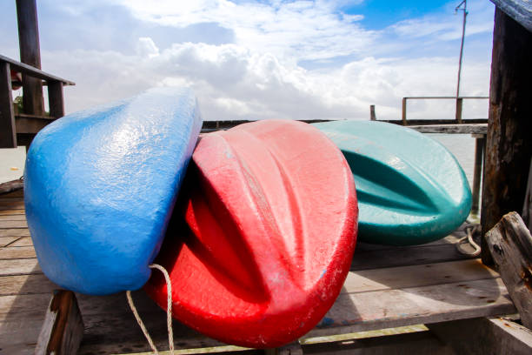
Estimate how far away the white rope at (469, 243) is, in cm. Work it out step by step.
Endpoints: (470, 224), (470, 257)
True size ≈ 20.5 cm
Apparent size = 257 - 224 = 33 px
Focal length ≈ 360 px
Distance from the camera = focal length * true size / apparent size = 360 * 20.5 / 33 = 223.6 cm
